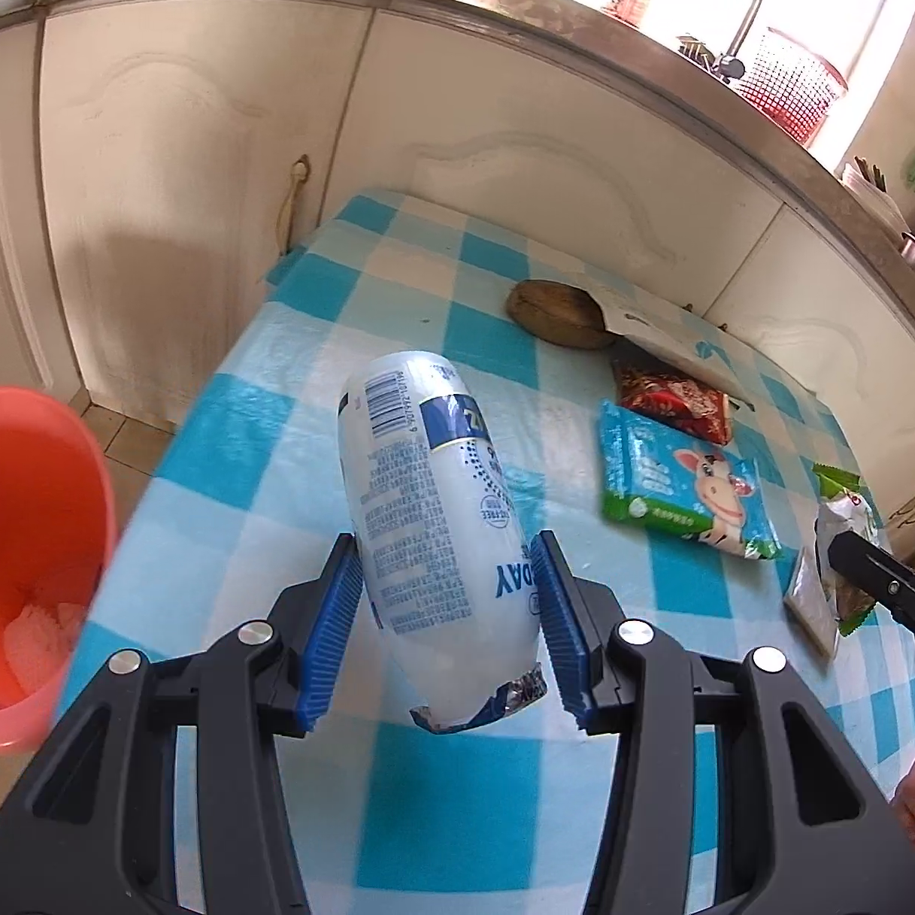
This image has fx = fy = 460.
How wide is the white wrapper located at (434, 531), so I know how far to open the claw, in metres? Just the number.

0.039

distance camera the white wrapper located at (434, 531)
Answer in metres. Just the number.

0.099

